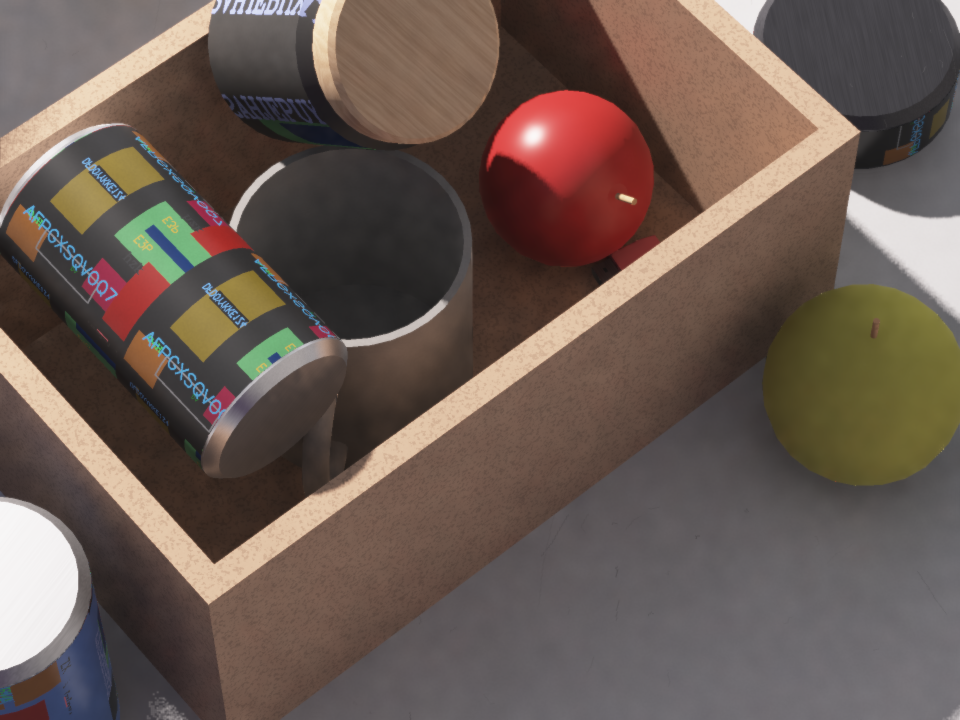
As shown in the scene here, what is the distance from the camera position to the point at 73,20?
1.366 metres

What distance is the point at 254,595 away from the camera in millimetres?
1107

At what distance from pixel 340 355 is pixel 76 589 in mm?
121

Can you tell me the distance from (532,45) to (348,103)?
0.744 ft

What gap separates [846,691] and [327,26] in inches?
12.29

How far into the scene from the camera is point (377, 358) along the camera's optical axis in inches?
46.19

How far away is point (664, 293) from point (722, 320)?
0.061 meters

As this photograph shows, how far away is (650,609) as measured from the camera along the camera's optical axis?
122.0 cm

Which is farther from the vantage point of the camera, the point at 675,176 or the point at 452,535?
the point at 675,176

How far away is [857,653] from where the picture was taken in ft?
3.972

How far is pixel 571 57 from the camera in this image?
52.07 inches

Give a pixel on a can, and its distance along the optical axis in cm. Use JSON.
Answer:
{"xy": [872, 66], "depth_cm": 130.9}

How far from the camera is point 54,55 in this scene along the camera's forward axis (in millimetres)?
1356

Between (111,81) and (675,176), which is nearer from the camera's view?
(111,81)

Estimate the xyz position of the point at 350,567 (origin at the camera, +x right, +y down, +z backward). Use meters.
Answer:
(-0.046, 0.073, -1.146)

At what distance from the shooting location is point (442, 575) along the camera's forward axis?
47.55 inches

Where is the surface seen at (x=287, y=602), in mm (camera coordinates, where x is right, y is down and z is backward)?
(-67, 84, -1130)

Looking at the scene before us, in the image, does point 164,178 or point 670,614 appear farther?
point 670,614
